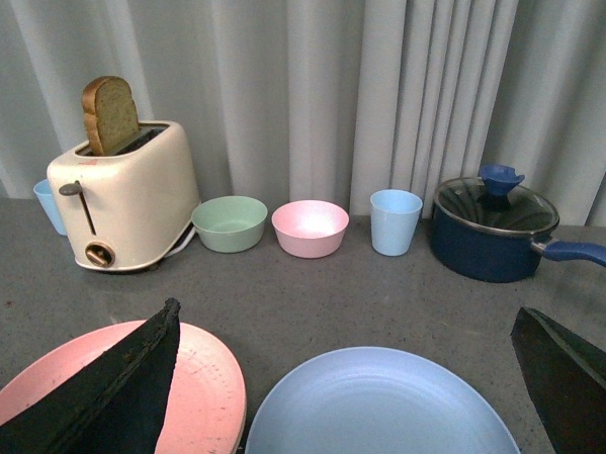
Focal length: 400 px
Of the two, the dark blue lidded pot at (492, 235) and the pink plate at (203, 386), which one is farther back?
I think the dark blue lidded pot.
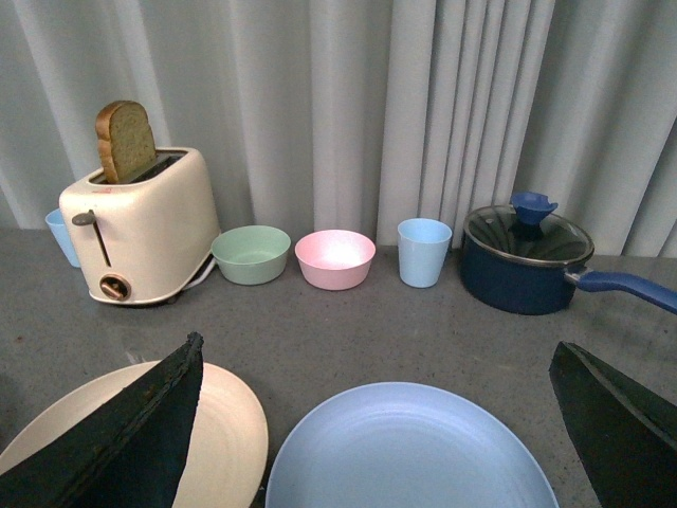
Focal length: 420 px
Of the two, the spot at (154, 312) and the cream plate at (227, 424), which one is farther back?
I think the spot at (154, 312).
